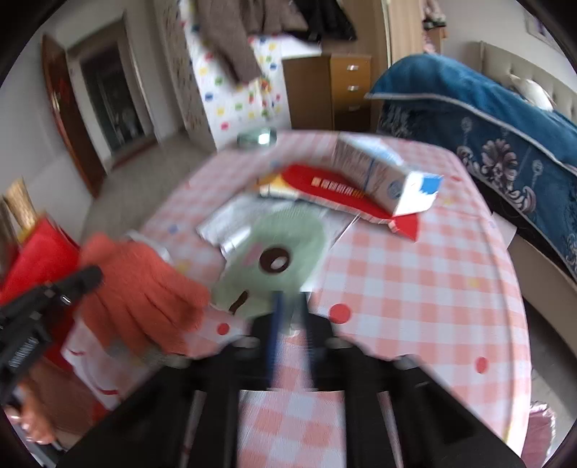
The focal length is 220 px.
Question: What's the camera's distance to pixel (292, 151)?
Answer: 12.6 inches

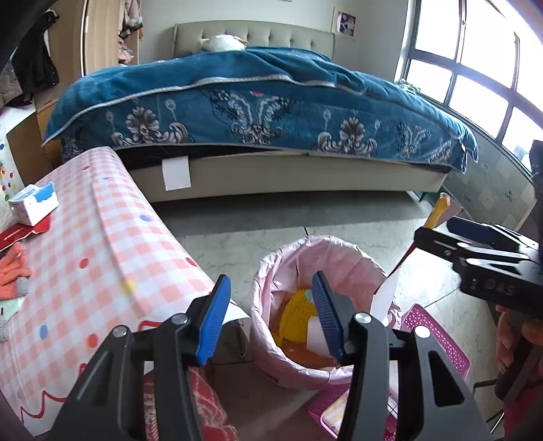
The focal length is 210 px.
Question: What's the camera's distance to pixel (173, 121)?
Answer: 17.0 inches

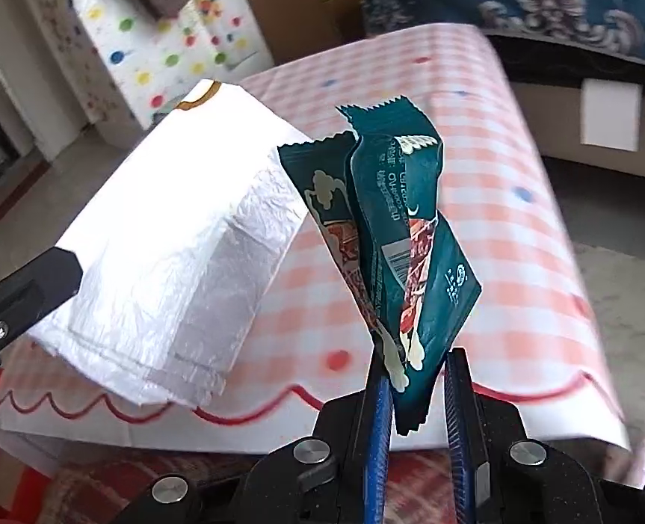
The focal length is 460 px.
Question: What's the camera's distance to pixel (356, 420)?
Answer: 3.4 inches

